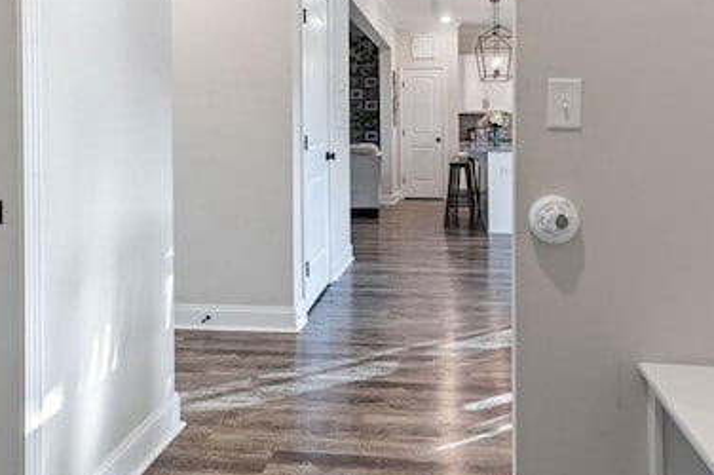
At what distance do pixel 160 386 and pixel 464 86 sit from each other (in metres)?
9.46

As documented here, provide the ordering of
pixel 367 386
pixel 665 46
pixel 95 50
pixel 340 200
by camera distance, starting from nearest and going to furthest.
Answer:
1. pixel 665 46
2. pixel 95 50
3. pixel 367 386
4. pixel 340 200

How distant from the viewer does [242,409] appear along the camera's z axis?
2.91 meters

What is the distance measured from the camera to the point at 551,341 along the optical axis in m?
1.82

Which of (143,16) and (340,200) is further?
(340,200)

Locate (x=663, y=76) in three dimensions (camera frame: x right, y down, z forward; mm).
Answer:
(715, -376, 1725)

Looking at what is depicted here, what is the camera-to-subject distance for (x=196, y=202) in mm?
4072

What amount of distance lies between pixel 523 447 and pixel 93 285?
1214 mm

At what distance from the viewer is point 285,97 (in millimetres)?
3943

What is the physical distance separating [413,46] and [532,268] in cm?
997

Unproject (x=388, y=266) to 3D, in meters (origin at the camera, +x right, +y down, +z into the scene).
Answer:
(0.25, 0.23, 5.96)

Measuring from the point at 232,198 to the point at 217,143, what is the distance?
0.31m

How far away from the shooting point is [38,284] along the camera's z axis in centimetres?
174

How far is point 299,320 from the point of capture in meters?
4.09

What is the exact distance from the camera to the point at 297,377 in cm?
330

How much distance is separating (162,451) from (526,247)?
1.47 metres

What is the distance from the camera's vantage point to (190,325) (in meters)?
4.10

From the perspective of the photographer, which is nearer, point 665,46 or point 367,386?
point 665,46

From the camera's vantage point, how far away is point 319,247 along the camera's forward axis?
490cm

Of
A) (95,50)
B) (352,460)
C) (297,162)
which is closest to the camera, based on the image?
(95,50)

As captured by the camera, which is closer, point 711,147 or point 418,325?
point 711,147

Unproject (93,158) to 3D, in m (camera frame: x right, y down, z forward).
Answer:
(-0.73, -0.22, 2.03)

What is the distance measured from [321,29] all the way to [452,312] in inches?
81.1
